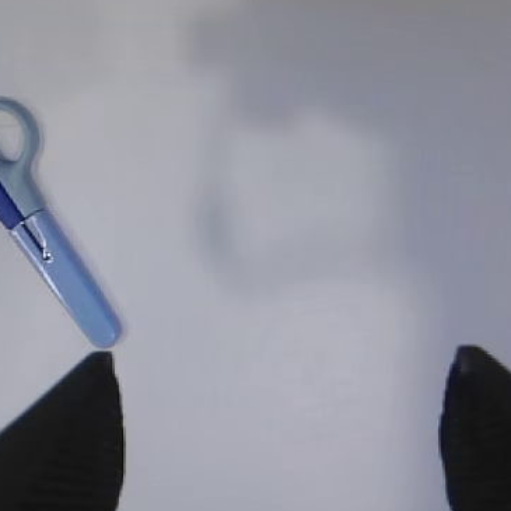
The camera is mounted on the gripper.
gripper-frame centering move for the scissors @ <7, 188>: left by 11.9 centimeters, down by 4.1 centimeters
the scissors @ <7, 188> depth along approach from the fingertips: 19.4 centimeters
